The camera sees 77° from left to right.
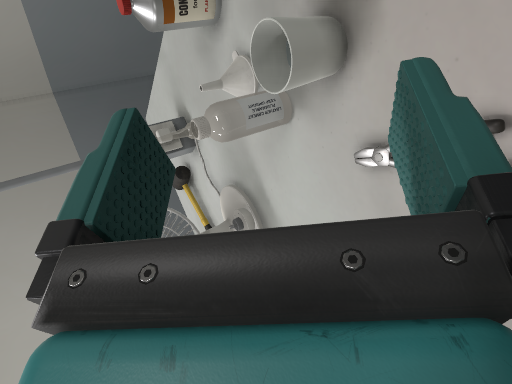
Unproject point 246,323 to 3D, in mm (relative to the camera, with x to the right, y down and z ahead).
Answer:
(-2, 25, 61)

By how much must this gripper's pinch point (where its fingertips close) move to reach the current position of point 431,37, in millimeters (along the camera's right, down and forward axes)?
(166, -123, 183)

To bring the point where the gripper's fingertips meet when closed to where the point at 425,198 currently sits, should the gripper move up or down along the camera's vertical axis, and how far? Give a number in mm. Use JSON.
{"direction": "down", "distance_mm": 29}

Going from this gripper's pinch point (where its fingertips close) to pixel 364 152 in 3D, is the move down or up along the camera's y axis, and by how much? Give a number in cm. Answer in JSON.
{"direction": "up", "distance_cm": 2.4}

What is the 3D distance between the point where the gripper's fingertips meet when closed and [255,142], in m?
0.540

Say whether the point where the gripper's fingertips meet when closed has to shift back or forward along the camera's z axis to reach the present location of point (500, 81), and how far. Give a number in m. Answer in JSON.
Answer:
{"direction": "forward", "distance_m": 0.149}

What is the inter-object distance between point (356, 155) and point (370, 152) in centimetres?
2.4

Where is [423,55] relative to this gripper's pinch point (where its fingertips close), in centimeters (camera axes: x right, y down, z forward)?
(16.5, -11.1, 19.5)

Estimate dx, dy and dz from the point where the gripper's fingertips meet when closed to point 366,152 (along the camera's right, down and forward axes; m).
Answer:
(0.137, -0.024, 0.282)

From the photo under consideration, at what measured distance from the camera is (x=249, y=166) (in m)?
0.722

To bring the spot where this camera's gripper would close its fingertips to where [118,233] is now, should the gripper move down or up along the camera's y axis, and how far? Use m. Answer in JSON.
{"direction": "down", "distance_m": 0.040}

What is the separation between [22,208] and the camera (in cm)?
245.3

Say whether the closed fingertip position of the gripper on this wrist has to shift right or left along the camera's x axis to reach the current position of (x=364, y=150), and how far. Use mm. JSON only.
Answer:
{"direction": "right", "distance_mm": 135}

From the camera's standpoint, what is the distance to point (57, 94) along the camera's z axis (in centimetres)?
273.0

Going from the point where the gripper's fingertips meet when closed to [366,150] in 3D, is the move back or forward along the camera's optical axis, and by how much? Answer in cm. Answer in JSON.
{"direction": "forward", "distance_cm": 28.1}

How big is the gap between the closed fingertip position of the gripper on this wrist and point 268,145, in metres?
0.502

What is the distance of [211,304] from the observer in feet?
0.206

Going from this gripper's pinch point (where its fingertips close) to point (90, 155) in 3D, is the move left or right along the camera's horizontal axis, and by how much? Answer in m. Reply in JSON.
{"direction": "left", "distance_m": 0.062}
